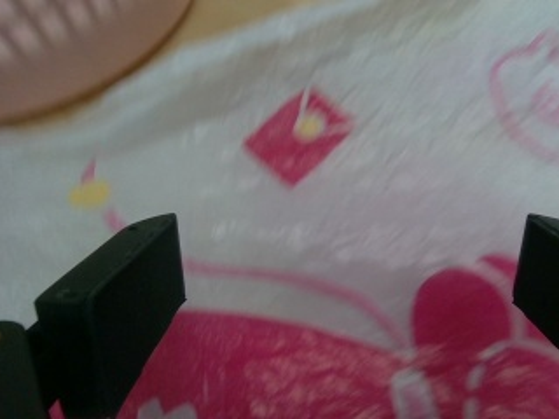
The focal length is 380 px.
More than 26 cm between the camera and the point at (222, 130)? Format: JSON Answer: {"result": false}
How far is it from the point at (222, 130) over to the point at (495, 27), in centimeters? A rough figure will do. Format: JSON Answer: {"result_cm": 14}
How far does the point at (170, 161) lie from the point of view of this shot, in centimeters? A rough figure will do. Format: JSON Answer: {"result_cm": 15}
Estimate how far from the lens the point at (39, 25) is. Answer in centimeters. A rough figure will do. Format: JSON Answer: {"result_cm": 17}
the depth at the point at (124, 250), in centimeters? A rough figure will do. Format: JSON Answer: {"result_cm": 8}
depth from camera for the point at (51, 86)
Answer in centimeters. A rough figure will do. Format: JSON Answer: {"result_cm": 17}
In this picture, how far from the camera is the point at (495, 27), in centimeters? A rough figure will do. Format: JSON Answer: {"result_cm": 17}
